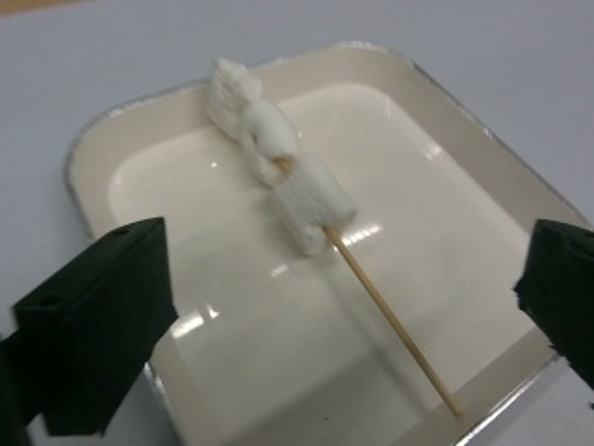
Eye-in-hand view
1. Can you tell if point [557, 249] is closer to the camera than the wooden skewer at [387, 316]? Answer yes or no.
yes
2. Can you tell if point [372, 101] is closer to the camera than point [591, 277]? Answer yes or no.
no
3. Can you tell if point [177, 45] is closer to the camera than point [565, 43]? Answer yes or no.
yes
4. Can you tell if point [394, 190] is closer to the camera than point [474, 110]? Answer yes or no.
yes
